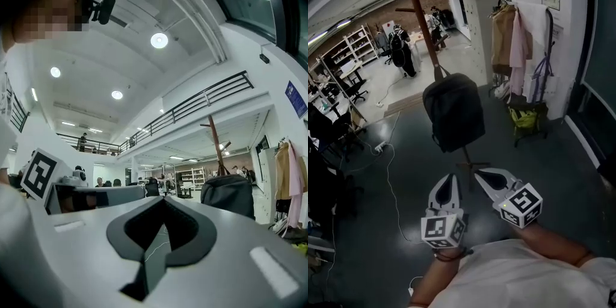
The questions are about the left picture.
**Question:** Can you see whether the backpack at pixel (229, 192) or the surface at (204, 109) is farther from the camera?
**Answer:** The surface at (204, 109).

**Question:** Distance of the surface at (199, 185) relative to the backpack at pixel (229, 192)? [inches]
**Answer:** ~265.4 in.

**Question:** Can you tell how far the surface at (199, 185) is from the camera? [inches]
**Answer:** ~237.3 in.

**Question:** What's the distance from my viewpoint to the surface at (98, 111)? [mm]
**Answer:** ~5772 mm.

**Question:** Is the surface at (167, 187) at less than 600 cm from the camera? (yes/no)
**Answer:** Yes.

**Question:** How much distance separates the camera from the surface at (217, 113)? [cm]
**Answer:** ~177.7 cm.

